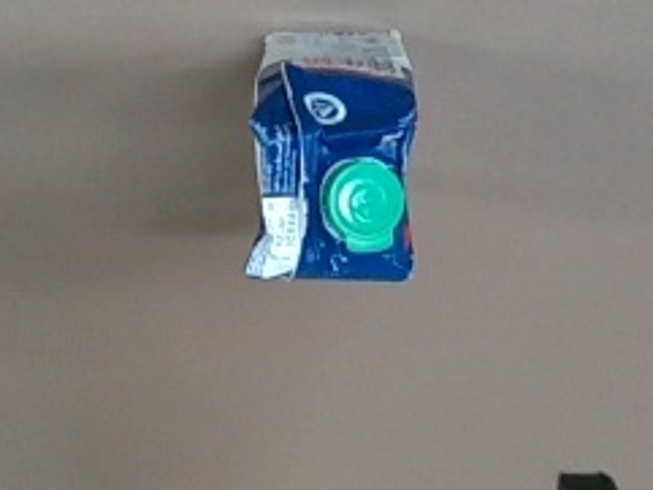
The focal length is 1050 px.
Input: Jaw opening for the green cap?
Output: 32 millimetres
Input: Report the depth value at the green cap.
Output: 401 millimetres
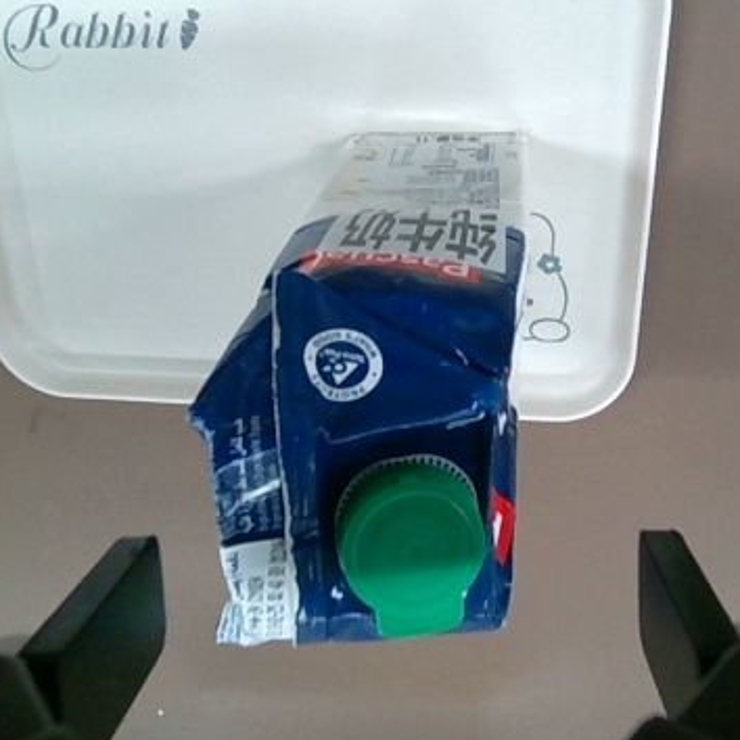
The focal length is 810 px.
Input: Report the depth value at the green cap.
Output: 161 millimetres
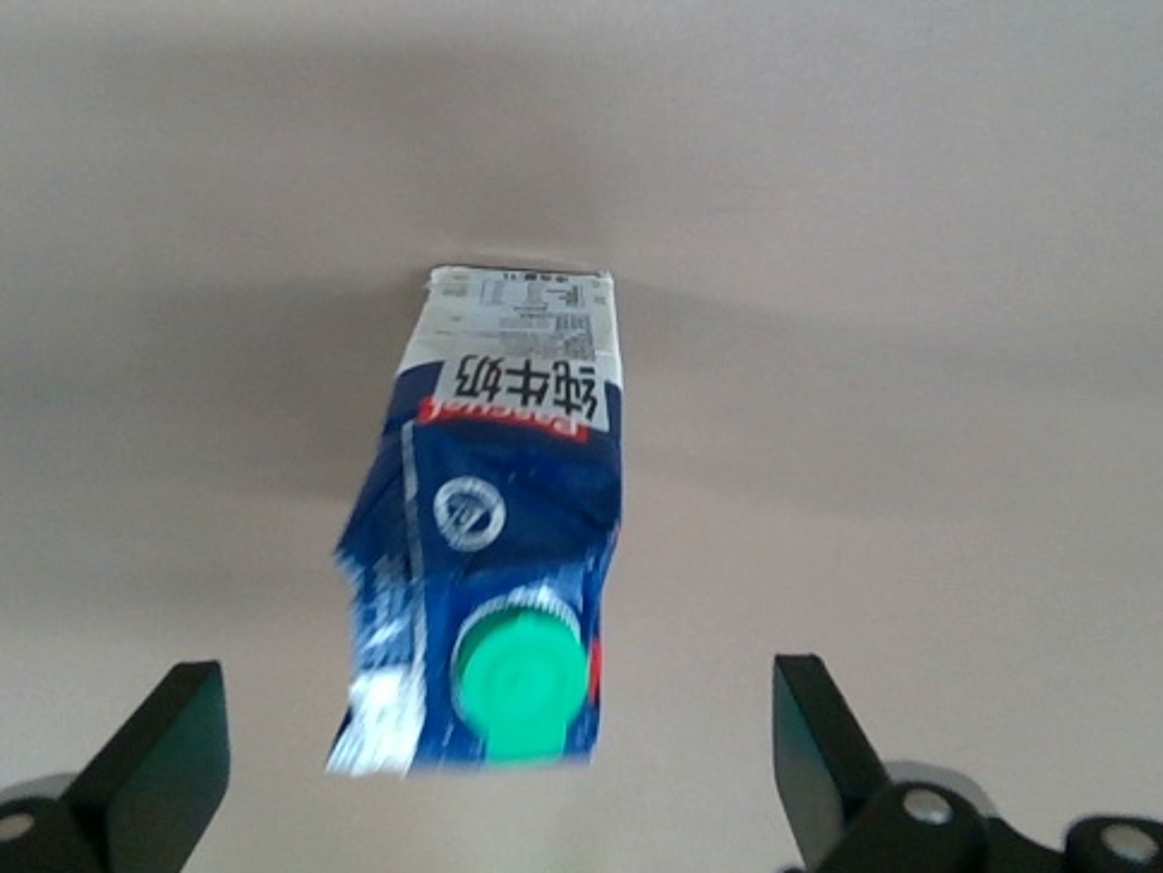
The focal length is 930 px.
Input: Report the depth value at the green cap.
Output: 213 millimetres
